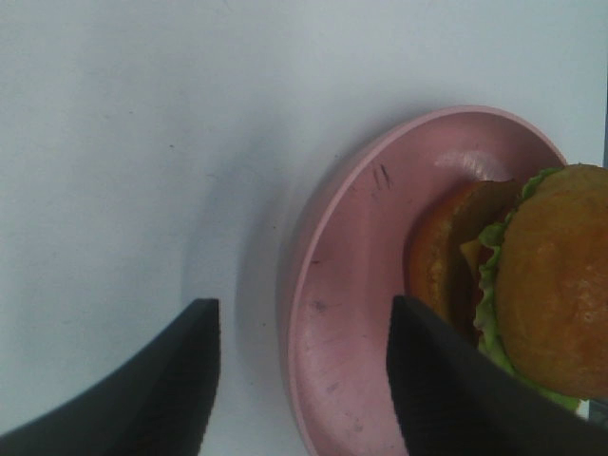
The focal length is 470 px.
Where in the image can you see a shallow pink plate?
[328,313]

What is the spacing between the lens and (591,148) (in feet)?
0.87

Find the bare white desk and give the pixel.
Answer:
[142, 142]

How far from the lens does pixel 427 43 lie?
0.21 meters

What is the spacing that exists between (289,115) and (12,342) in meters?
0.12

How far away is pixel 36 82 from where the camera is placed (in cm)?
14.4

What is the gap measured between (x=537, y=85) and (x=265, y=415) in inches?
8.00

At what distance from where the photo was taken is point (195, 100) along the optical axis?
0.17 metres

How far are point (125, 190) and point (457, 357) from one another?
11.7cm

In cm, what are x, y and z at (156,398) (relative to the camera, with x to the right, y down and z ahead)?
(-2.3, 2.9, 7.4)

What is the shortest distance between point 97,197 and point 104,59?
0.04 meters

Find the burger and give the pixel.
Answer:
(532, 285)

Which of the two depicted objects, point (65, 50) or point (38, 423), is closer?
point (38, 423)

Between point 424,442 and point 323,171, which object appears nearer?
point 424,442

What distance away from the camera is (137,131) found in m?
0.16

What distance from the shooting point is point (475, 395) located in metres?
0.07

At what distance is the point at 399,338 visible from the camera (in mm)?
111

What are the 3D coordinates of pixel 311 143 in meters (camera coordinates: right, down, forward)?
(0.003, -0.026, 0.187)

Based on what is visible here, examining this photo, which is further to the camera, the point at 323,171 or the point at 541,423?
the point at 323,171

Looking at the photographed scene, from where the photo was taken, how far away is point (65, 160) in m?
0.15
